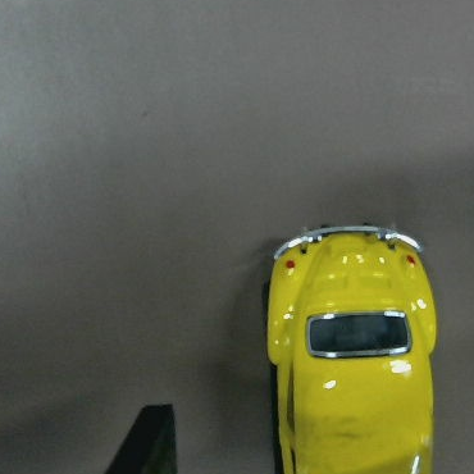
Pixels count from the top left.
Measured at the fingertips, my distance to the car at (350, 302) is 33 millimeters.
